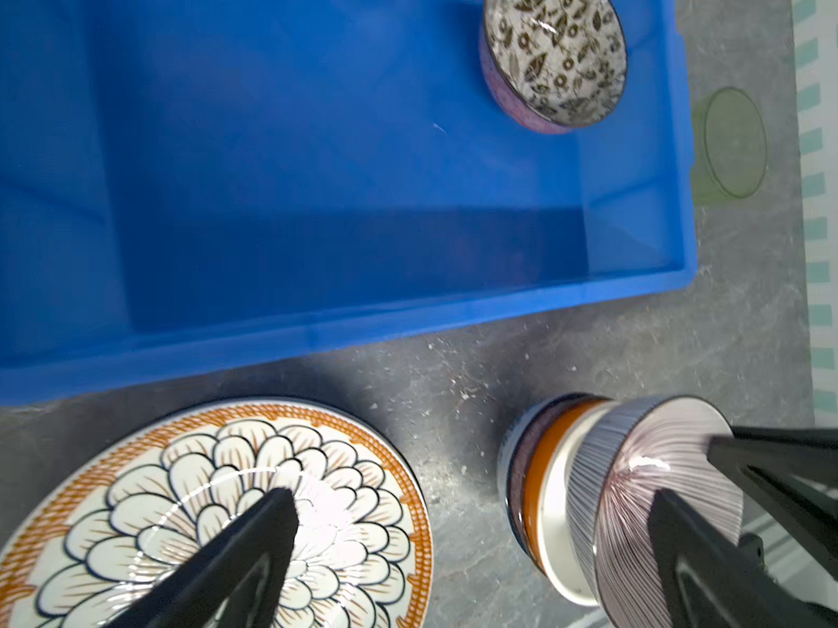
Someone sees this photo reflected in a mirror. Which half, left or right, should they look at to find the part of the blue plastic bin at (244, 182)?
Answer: right
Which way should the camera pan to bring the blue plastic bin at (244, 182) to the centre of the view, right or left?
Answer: left
